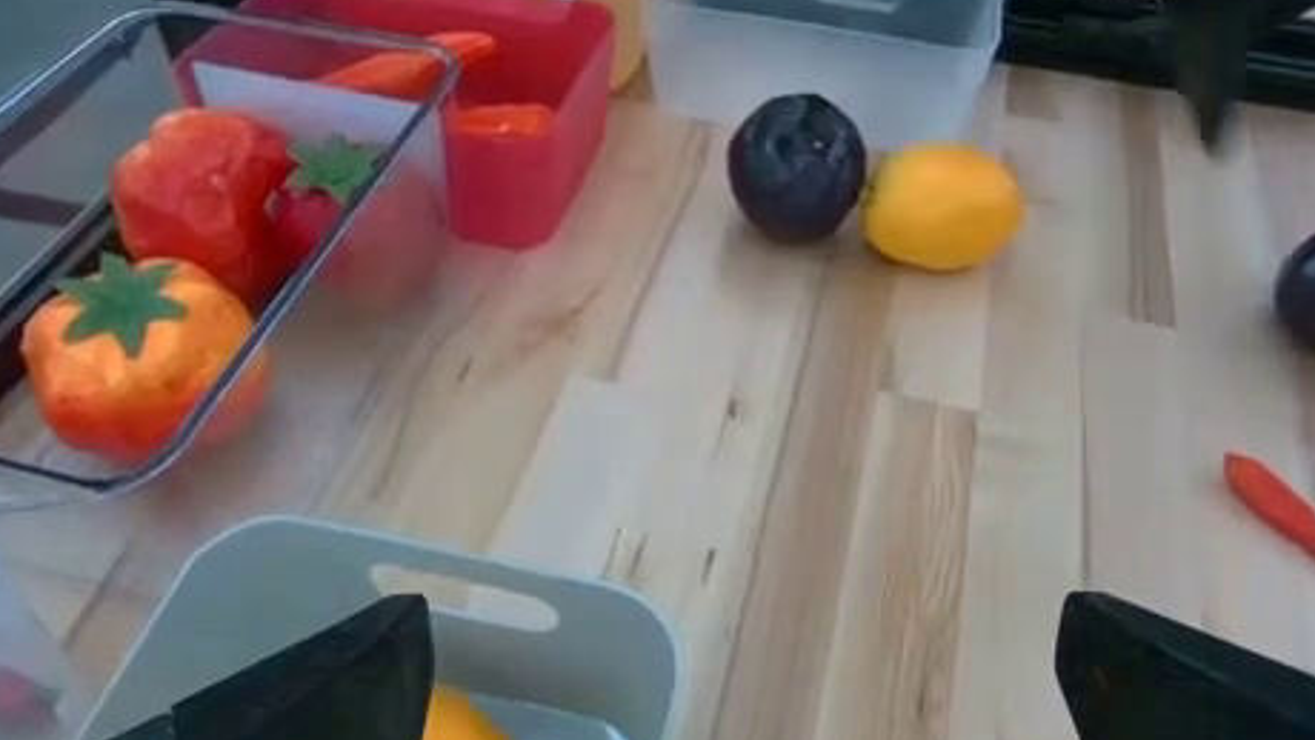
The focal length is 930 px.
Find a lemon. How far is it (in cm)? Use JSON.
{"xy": [941, 210], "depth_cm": 42.1}
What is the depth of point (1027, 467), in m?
0.381
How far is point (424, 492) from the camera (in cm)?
36.8
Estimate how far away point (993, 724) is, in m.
0.314
